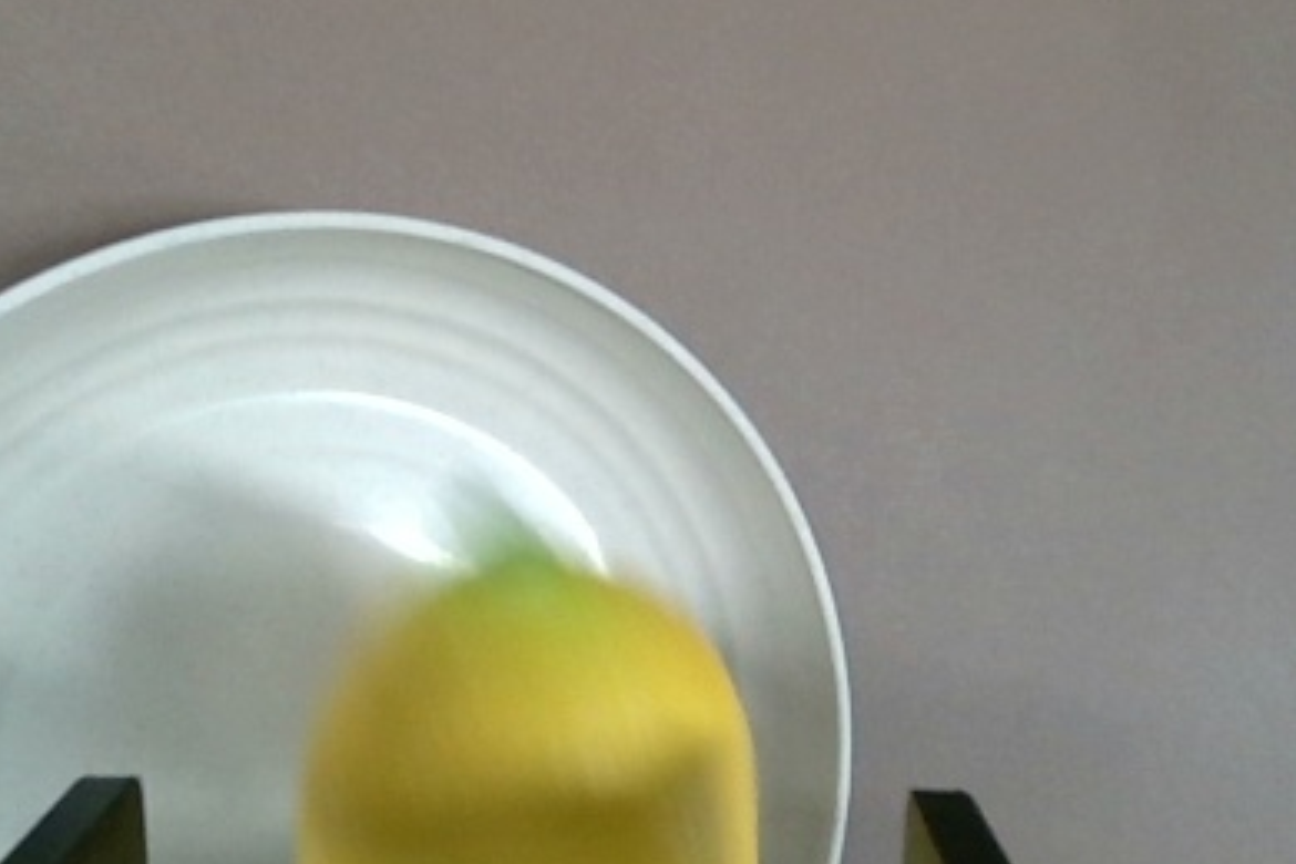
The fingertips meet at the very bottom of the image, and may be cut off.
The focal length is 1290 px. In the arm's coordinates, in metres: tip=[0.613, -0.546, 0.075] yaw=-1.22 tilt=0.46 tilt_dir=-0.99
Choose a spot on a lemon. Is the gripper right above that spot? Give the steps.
Lemon: pixel (523, 842)
Spot straight below the gripper: (511, 836)
Error right in the picture ≈ 0.001 m
Error up in the picture ≈ 0.000 m
Picture right, in the arm's axes = (cos(yaw), sin(yaw)) = (cos(-1.22), sin(-1.22)) = (0.344, -0.939)
Picture up, in the arm's axes = (-sin(yaw), cos(yaw)) = (0.939, 0.344)
Move = error right × picture right + error up × picture up = 0.001 × (0.344, -0.939) + 0.000 × (0.939, 0.344) = (0.000, -0.001) m
New position = tip + move = (0.613, -0.546) + (0.000, -0.001) = (0.613, -0.547) m
Length of the move = √(0.000² + (-0.001)²) = 0.001 m
Lined up (within 0.02 m)? 0.001 < 0.02, so yes
